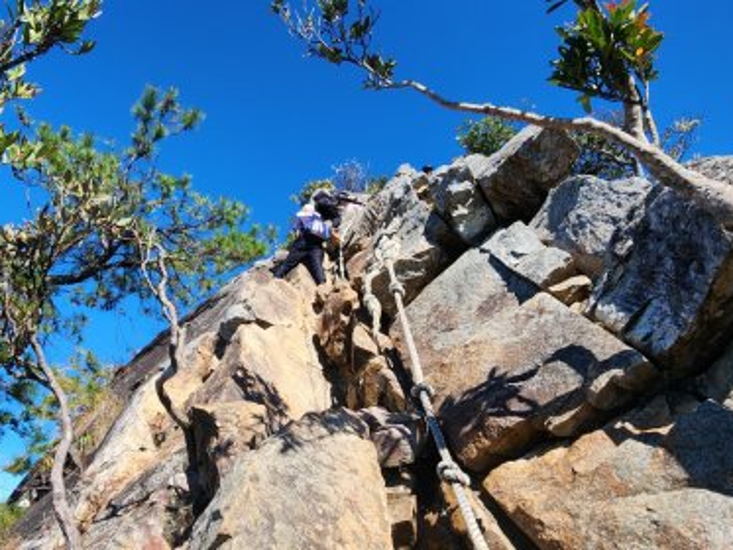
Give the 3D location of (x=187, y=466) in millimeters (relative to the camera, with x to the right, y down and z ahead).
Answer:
(-1833, 1968, 6254)

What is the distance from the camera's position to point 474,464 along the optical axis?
518cm

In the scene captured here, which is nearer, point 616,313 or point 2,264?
point 616,313

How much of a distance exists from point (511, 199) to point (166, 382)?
4715 millimetres

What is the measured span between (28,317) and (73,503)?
2.37m

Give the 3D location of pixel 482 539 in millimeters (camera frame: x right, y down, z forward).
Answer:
(746, 1740, 4279)

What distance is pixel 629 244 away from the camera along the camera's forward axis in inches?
227

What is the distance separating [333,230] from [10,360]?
273 inches

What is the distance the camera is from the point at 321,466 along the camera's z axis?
4506 millimetres

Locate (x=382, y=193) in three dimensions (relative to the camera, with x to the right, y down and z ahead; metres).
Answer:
(0.28, -1.63, 12.74)

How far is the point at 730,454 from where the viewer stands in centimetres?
423

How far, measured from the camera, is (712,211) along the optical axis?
14.6 feet

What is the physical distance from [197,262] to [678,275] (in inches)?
339

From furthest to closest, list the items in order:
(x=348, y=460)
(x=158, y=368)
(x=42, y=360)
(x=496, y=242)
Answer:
(x=158, y=368) → (x=496, y=242) → (x=42, y=360) → (x=348, y=460)

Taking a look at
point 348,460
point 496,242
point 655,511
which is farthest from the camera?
point 496,242

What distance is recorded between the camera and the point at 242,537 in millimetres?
3751

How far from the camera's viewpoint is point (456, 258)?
8319mm

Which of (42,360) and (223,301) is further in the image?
(223,301)

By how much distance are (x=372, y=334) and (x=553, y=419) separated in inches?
117

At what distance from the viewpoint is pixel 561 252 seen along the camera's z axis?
6.70 m

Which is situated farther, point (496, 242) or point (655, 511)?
point (496, 242)

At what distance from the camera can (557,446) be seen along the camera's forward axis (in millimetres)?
4924

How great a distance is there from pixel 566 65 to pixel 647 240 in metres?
1.64
